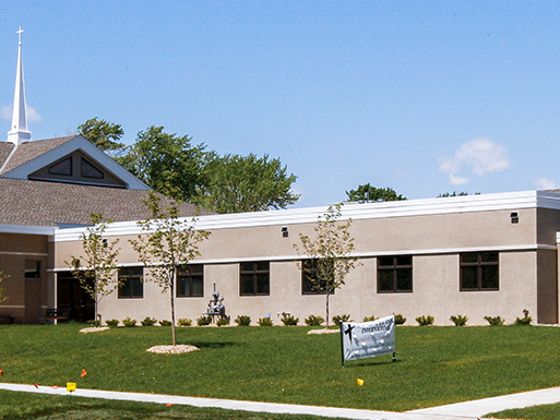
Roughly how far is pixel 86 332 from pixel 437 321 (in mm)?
12054

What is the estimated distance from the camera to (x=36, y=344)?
1288 inches

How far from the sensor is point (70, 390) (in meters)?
22.9

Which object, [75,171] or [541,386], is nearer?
[541,386]

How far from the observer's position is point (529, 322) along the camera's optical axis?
35.5 m

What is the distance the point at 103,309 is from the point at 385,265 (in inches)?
532

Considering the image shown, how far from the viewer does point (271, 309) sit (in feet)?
135

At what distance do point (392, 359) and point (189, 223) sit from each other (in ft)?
64.1

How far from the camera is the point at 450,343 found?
29.4 metres

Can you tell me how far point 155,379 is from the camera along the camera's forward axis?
24.3m

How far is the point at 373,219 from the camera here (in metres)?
39.0

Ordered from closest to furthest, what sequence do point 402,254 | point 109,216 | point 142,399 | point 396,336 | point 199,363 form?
point 142,399
point 199,363
point 396,336
point 402,254
point 109,216

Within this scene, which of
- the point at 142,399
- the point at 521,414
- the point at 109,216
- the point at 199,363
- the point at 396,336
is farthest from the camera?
the point at 109,216

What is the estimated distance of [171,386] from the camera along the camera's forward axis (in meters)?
23.0

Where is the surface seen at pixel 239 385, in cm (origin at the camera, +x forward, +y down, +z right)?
(2275, 364, -84)

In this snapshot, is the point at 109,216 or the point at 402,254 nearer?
the point at 402,254

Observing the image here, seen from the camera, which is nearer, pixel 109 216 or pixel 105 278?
pixel 105 278

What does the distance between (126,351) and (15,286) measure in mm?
17264

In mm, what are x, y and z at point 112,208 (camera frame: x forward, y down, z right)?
(51423, -48, -7804)

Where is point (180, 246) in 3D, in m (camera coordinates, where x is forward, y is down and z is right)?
(31.15, 1.02, -2.81)

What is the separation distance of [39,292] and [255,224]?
10.9m

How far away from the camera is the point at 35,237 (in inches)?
1830

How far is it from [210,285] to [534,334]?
51.9 feet
